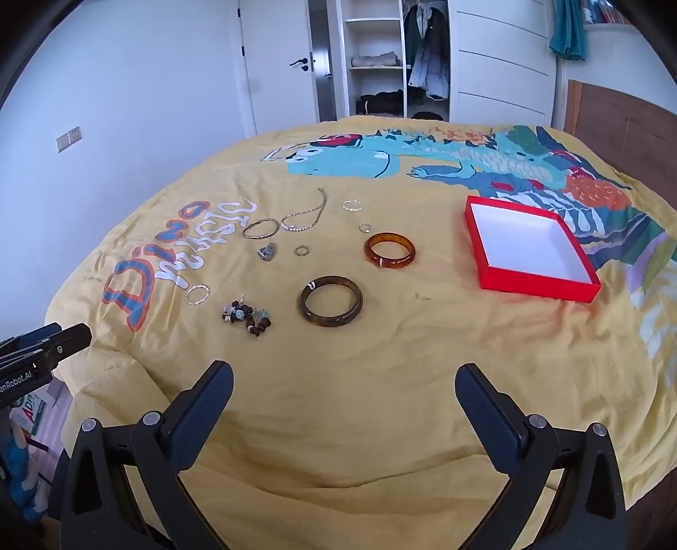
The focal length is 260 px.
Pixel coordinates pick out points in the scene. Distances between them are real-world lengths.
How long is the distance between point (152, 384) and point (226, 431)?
10.1cm

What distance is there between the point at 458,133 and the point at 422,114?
0.875m

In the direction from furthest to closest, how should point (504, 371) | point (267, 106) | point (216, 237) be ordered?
point (267, 106) → point (216, 237) → point (504, 371)

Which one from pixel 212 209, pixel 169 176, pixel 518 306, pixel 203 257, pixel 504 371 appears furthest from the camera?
pixel 169 176

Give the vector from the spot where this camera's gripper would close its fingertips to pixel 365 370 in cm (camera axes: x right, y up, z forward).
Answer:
(2.0, -4.4, 11.9)

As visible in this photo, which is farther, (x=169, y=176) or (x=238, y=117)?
(x=238, y=117)

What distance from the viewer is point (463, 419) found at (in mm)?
201

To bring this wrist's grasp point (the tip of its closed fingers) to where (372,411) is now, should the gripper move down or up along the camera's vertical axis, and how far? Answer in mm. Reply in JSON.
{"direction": "down", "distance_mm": 74}

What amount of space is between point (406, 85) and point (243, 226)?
1534mm

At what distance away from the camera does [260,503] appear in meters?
0.140

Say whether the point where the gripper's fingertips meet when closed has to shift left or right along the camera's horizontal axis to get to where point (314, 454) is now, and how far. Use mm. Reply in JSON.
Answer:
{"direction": "left", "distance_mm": 27}

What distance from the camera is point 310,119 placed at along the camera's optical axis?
5.689ft

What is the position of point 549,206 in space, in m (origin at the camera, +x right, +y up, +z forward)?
(0.482, 0.193, 0.452)

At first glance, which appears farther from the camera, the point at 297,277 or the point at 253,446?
the point at 297,277

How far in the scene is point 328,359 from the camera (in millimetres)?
259

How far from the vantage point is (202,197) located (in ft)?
1.980

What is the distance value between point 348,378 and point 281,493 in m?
0.130

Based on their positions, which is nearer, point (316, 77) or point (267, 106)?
point (316, 77)

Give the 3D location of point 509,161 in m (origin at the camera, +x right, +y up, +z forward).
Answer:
(0.542, 0.417, 0.657)

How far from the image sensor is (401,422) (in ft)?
0.681

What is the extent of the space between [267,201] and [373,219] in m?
0.251

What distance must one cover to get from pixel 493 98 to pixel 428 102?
46.8cm

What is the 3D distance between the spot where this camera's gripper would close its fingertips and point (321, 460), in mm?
126

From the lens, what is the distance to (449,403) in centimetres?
21.4

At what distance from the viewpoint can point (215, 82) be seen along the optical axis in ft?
5.002

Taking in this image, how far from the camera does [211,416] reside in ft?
0.250

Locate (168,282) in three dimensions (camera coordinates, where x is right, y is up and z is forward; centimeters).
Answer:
(-28.5, 0.9, 35.4)
